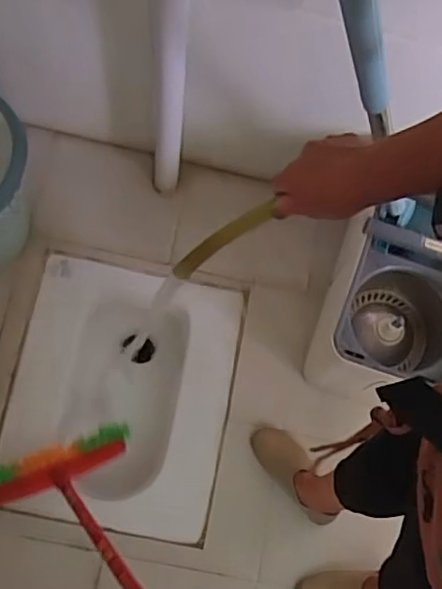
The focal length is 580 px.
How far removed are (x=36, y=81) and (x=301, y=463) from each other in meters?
0.866

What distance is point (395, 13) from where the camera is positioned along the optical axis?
89.2 cm

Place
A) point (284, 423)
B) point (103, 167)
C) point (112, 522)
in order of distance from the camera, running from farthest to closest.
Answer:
1. point (103, 167)
2. point (284, 423)
3. point (112, 522)

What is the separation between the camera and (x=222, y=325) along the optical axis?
1.194 meters

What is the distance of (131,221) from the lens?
124.6 centimetres

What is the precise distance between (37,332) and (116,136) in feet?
1.396

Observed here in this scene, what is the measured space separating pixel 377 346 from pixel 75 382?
0.626 m

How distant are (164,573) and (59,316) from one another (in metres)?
0.553

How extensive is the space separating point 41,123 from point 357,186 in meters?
0.935

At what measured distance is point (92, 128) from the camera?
1258 millimetres

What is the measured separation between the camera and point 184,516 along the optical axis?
1.051 metres

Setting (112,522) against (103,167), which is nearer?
(112,522)

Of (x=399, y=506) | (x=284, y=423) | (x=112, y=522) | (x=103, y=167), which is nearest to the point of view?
(x=399, y=506)

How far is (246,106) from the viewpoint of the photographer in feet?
3.598

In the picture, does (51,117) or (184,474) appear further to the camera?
(51,117)

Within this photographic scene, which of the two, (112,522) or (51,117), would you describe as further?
(51,117)

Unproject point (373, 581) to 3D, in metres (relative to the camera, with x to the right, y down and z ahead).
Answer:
(0.279, 0.521, 0.989)

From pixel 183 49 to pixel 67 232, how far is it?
43.2 centimetres

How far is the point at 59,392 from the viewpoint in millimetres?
1211

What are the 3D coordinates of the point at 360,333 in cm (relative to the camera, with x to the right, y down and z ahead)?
(25.9, 7.7, 109.0)

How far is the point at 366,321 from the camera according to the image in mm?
1081

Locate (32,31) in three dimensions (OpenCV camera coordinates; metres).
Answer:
(-0.301, -0.408, 1.016)

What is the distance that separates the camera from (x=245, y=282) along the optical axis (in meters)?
1.222
